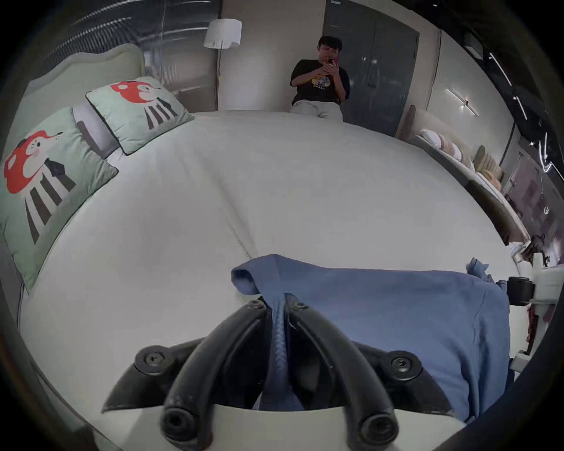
Of pixel (312, 133) and pixel (222, 94), is the latter farther from the camera?
Answer:
Yes
Which is farther from the spot the photo was taken from, pixel (416, 308) or pixel (283, 183)? Tell me briefly.
Answer:
Of pixel (416, 308) and pixel (283, 183), the one with the larger depth is pixel (283, 183).
Figure out whether pixel (341, 227) or pixel (174, 294) is nearer the camera. Tell me briefly.
Answer:
Measured from the camera, the closer of pixel (174, 294) and pixel (341, 227) is pixel (174, 294).
What's the straight distance from pixel (222, 94) over to pixel (174, 294)? Tell me briefly.
Answer:
Measured in 3D, the distance from pixel (222, 94) to pixel (174, 294) is 259.0 cm.
i need the depth for pixel (408, 180)
Tell me briefly.
Answer:
In this image, the depth of pixel (408, 180) is roughly 37.4 cm.
Find the real distance, not the image one, between pixel (408, 180) and pixel (416, 308). Tell me briefly.
Answer:
A straight line from pixel (408, 180) to pixel (416, 308) would be 38.2 cm long.
